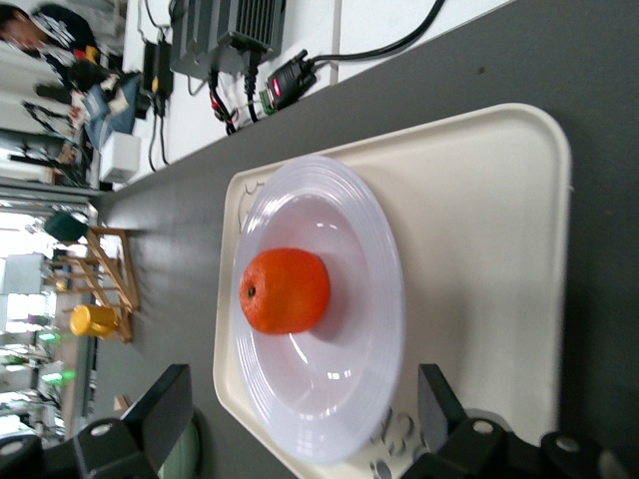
1. Checking: how far is the plate near (320, 384) from the yellow cup near (90, 319)?
0.759 meters
2. How wide does the hand have to open to take the orange near (285, 288)?
0.064 meters
3. how wide the yellow cup near (90, 319) is?
0.065 meters
4. I want the one farther from the camera, the plate near (320, 384) or the yellow cup near (90, 319).
The yellow cup
5. Between the tray near (471, 187) and the orange near (285, 288), how far is it?
0.131 meters
6. If I'm looking through this camera, how far away is the orange near (285, 288)?
0.254 meters
